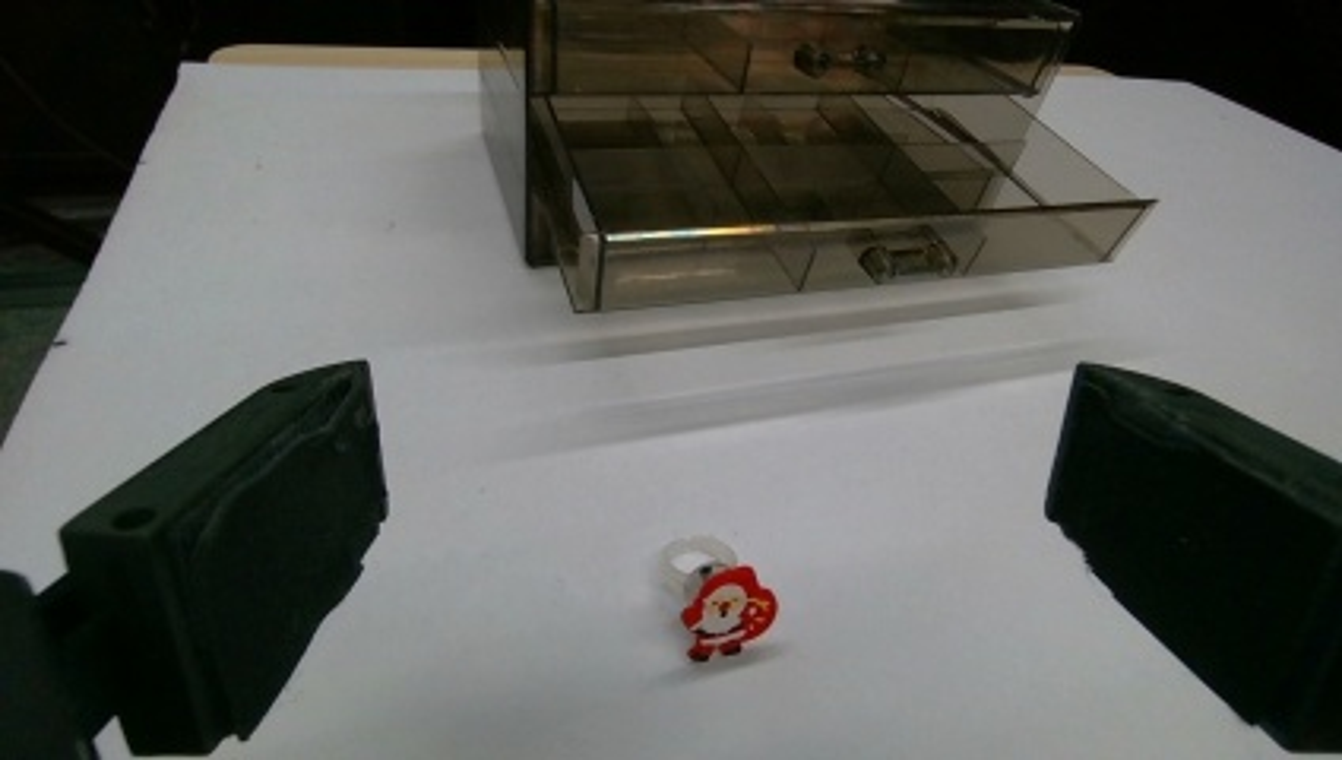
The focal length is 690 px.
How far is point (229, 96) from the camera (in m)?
0.36
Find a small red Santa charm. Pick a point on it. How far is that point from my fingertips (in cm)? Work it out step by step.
Where the fingertips would meet: pixel (732, 392), depth ≈ 11.2 cm
Small red Santa charm: pixel (729, 612), depth ≈ 16.5 cm
Ahead = object depth − fingertip depth = 16.5 − 11.2 = 5.3 cm
Right of the fingertips ≈ 0.4 cm
Down from the fingertips ≈ 5.4 cm
Distance = √(ahead² + right² + down²) = √(5.3² + 0.4² + 5.4²) = 7.6 cm
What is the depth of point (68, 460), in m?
0.19
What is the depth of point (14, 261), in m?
1.19
